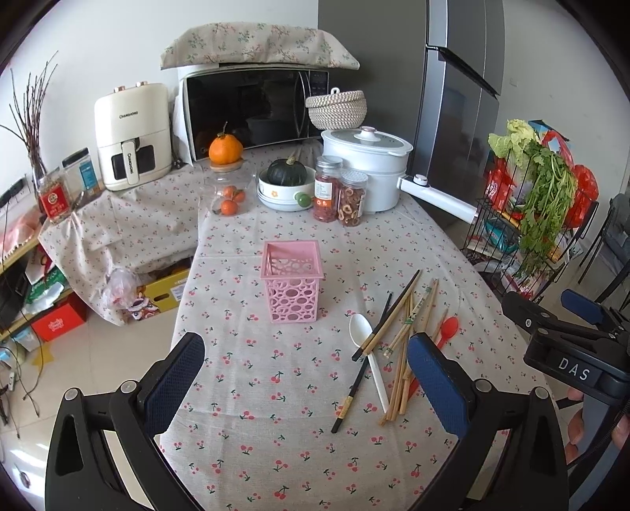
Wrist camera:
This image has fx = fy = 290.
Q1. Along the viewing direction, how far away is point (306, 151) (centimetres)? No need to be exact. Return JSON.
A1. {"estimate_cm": 79}

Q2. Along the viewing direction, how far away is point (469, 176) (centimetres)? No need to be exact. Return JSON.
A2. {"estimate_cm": 98}

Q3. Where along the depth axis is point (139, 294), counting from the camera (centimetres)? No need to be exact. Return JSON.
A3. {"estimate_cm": 62}

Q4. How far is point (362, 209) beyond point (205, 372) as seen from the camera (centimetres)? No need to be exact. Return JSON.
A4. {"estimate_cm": 25}

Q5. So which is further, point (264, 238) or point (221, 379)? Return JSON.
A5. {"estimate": "point (264, 238)"}

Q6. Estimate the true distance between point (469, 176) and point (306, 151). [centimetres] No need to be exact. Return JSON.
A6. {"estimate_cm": 86}

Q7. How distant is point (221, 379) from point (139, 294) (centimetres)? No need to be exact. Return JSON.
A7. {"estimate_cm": 53}

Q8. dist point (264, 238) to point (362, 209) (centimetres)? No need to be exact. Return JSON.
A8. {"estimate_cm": 23}

